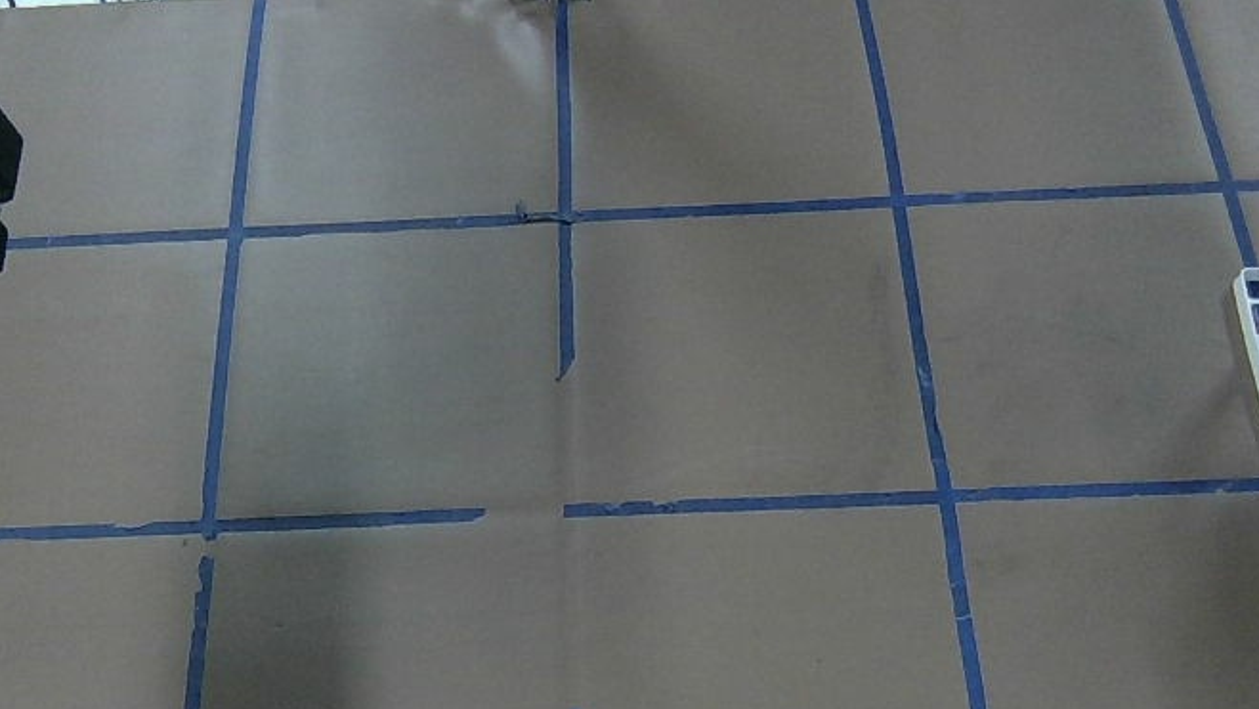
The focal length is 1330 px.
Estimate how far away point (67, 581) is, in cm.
88.4
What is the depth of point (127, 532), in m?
0.897
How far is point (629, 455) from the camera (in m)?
0.899
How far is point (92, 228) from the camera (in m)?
0.997
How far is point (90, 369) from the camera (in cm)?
95.1
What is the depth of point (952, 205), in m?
0.963
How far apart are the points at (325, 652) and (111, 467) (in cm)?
20.8
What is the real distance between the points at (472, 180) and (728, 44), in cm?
23.3
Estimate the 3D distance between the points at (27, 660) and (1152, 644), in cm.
71.2
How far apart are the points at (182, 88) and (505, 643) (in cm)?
53.4
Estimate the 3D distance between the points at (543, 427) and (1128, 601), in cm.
39.1
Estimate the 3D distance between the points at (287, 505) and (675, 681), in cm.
28.6
